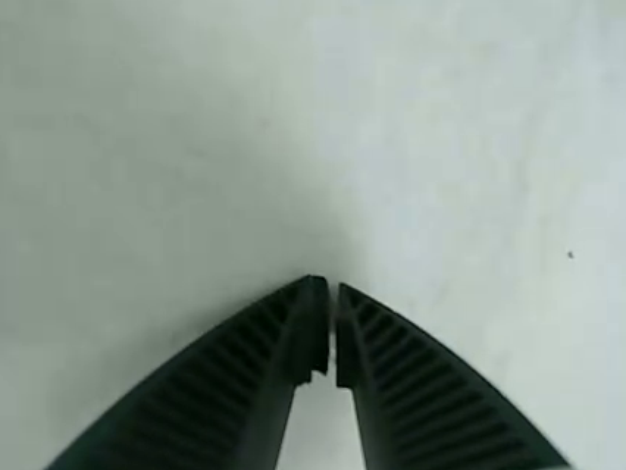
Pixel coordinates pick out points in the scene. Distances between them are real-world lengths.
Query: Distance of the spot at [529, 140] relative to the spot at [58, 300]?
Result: 0.09 m
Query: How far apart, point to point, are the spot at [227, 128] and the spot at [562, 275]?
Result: 0.07 m
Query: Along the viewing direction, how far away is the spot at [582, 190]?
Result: 0.12 m
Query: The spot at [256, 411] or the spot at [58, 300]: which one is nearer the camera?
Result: The spot at [256, 411]
